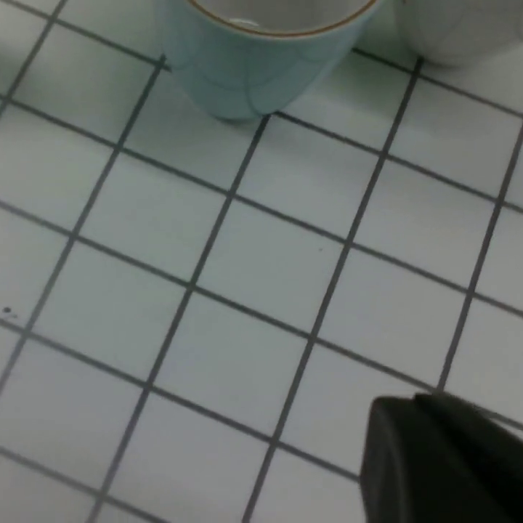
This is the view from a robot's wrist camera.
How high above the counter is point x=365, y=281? 0mm.
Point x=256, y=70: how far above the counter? 53mm.
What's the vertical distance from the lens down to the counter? 238mm.
